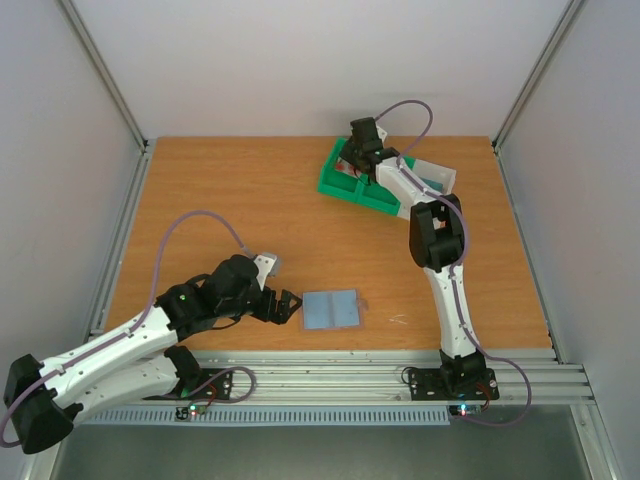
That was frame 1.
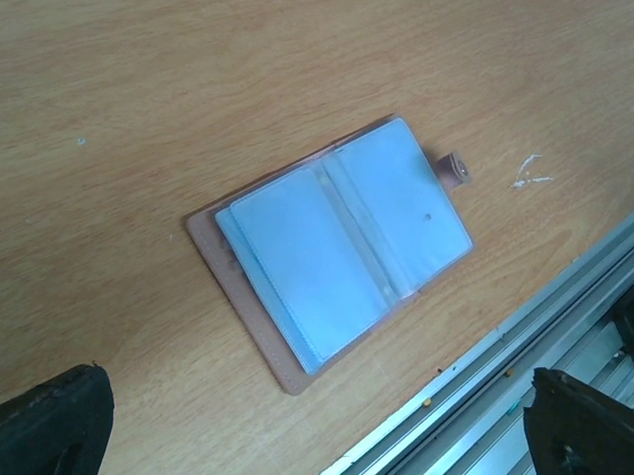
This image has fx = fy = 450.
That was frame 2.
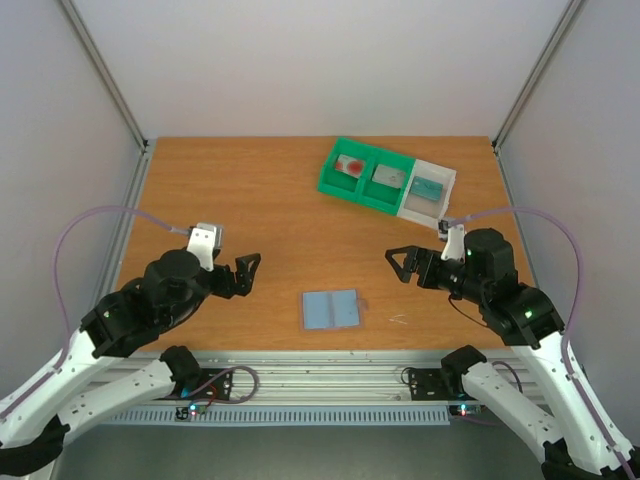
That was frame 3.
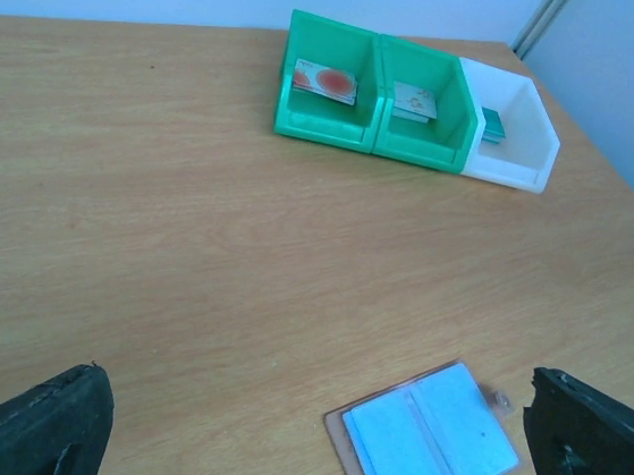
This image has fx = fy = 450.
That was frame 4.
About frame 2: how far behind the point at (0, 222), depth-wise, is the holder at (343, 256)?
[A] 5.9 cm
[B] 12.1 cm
A
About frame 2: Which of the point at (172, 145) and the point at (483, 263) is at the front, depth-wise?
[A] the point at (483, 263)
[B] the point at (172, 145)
B
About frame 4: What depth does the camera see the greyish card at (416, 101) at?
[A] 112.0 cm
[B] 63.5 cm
B
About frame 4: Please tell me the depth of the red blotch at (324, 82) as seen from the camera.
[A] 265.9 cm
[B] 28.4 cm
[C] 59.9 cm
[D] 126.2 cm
C
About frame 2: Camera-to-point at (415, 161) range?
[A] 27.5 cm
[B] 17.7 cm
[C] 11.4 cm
A
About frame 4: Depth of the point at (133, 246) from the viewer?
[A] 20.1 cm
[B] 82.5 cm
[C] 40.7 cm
C
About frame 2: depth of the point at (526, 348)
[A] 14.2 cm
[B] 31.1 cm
B
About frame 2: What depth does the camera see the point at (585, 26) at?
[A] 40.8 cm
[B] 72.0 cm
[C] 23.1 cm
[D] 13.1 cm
A
